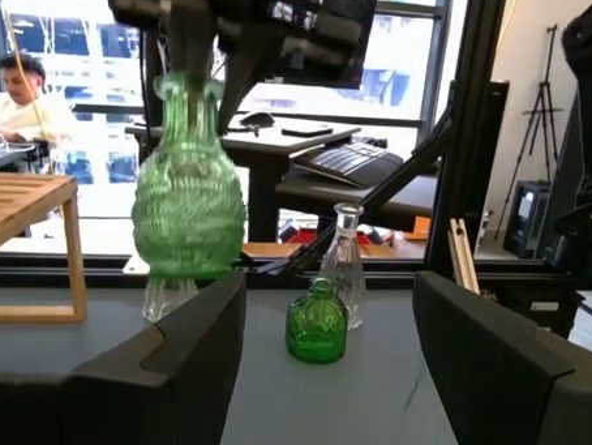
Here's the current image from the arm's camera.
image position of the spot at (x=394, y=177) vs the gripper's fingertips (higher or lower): higher
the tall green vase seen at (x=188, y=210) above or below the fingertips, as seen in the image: above
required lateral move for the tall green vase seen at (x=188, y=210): left
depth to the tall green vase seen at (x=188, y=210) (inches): 10
